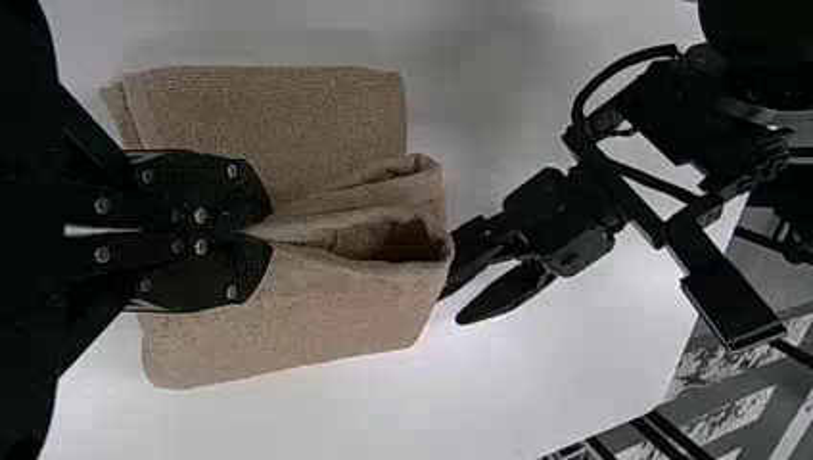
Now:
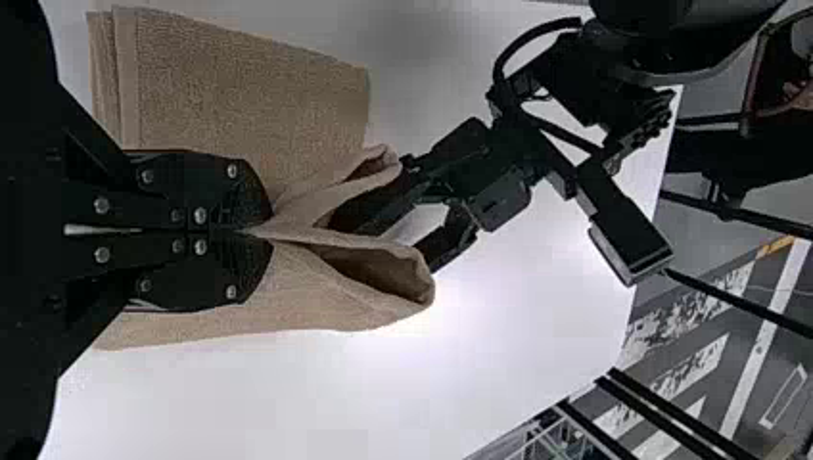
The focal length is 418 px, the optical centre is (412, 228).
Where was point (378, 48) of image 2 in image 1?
[456, 29]
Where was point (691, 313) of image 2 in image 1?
[736, 358]
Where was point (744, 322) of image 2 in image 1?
[795, 376]
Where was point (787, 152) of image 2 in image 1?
out of view
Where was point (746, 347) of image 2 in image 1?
[794, 403]
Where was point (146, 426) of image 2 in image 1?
[162, 404]
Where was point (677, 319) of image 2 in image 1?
[720, 362]
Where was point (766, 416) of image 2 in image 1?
out of view
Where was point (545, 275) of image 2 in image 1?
[599, 300]
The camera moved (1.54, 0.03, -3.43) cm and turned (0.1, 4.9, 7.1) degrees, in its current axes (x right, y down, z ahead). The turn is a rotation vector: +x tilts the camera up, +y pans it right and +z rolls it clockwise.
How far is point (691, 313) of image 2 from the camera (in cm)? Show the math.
Same point in image 1: (736, 358)
Lens distortion: small
Corrected for the turn = (736, 358) rotated by (-0.1, -4.9, -7.1) degrees = (695, 314)
Disparity in x = 695 − 691 = 4 px, too small to triangulate
Depth by eye ≈ 319.5 cm
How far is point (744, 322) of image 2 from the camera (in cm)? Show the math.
Same point in image 1: (795, 376)
Lens distortion: small
Corrected for the turn = (795, 376) rotated by (-0.1, -4.9, -7.1) degrees = (748, 323)
Disparity in x = 748 − 744 = 4 px, too small to triangulate
Depth by eye ≈ 402.7 cm
